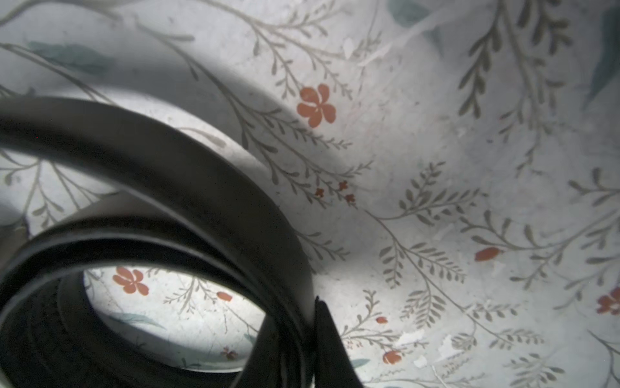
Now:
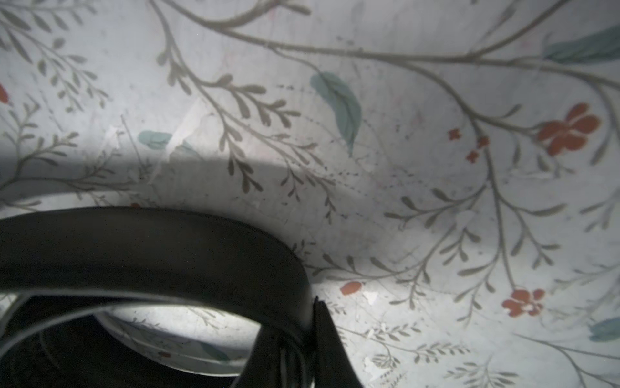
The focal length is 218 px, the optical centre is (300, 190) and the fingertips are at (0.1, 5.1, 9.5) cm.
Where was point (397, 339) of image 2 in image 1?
[490, 320]
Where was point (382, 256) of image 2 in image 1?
[536, 225]
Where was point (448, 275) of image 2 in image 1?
[577, 260]
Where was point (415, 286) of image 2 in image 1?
[543, 265]
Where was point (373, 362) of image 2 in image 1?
[452, 341]
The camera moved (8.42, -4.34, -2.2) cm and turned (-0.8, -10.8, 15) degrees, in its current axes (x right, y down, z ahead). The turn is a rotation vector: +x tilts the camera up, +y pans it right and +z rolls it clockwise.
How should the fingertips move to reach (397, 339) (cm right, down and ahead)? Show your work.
Match in image 1: (490, 320)
Lens distortion: small
Without the rotation = (490, 320) rotated by (0.8, 10.8, -15) degrees = (612, 274)
Disparity in x = 612 − 397 = 215 px
Pixels from centre = 612 − 300 = 312 px
Depth = (focal length × move right − pixels from centre × move ahead) / disparity = (218 × 8.42 − 312 × (-2.2)) / 215 = (1835.56 − (-686.4)) / 215 = 2521.96 / 215 = 11.7 cm
Right of the camera ≈ 5.3 cm
Down from the camera ≈ 7.5 cm
From the fingertips = (right, down, depth) − fingertips = (5.3, 7.5, 11.7) − (0.1, 5.1, 9.5) = (5.2, 2.4, 2.2) cm
Between the fingers? no
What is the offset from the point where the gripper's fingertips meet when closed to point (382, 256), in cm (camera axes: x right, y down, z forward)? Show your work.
Match in image 1: (536, 225)
Lens distortion: small
Without the rotation = (536, 225) rotated by (0.8, 10.8, -15) degrees = (651, 145)
Disparity in x = 651 − 382 = 269 px
Pixels from centre = 651 − 300 = 351 px
Depth = (focal length × move right − pixels from centre × move ahead) / disparity = (218 × 8.42 − 351 × (-2.2)) / 269 = (1835.56 − (-772.2)) / 269 = 2607.76 / 269 = 9.7 cm
Right of the camera = (x − centre x) × depth / focal length = (382 − 300) × 9.7 / 218 = 3.6 cm
Down from the camera = (y − centre y) × depth / focal length = (256 − 190) × 9.7 / 218 = 2.9 cm
From the fingertips = (right, down, depth) − fingertips = (3.6, 2.9, 9.7) − (0.1, 5.1, 9.5) = (3.5, -2.2, 0.2) cm
Between the fingers? no
